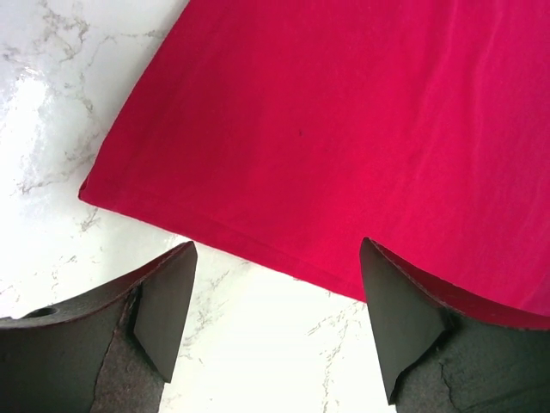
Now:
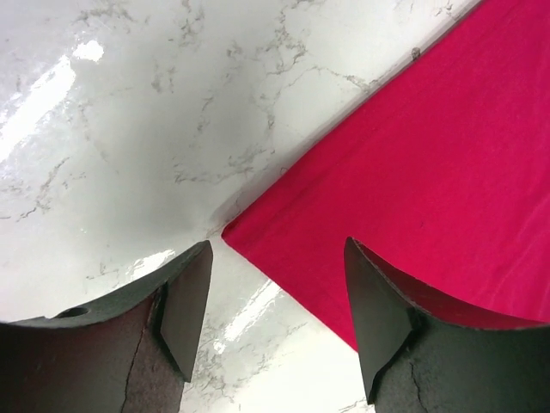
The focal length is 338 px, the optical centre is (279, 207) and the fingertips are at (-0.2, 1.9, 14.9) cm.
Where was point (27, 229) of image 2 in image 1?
out of view
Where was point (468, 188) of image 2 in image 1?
[340, 86]
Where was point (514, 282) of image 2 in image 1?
[434, 164]
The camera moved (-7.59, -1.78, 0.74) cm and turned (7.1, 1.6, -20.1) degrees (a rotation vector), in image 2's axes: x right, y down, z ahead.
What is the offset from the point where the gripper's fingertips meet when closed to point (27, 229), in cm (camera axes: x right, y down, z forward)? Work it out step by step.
Same point in image 1: out of view, so can't triangulate
Estimated depth ≈ 13.2 cm
Right of the camera ≈ -10.0 cm
Down from the camera ≈ 0.8 cm
Offset = (right, down, depth) - fingertips = (-10.0, 0.8, 13.2) - (-0.2, 1.9, 14.9) = (-9.8, -1.1, -1.7) cm
Is that point where the fingertips would close? no
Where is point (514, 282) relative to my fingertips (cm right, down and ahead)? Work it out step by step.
Same point in image 1: (434, 164)
Lens distortion: small
With the camera's turn undone = (434, 164) rotated by (-7.1, -1.6, 20.1) degrees = (421, 259)
Disparity in x = 421 - 514 = -93 px
Pixels from centre = 421 - 279 = 142 px
Depth = (focal length × move right - pixels from centre × move ahead) / disparity = (338 × (-7.59) - 142 × 0.74) / (-93) = (-2565.42 - 105.08) / (-93) = -2670.5 / (-93) = 28.7 cm
Right of the camera ≈ 20.2 cm
Down from the camera ≈ 6.5 cm
Offset = (right, down, depth) - fingertips = (20.2, 6.5, 28.7) - (-0.2, 1.9, 14.9) = (20.4, 4.6, 13.8) cm
Is that point where the fingertips would close? no
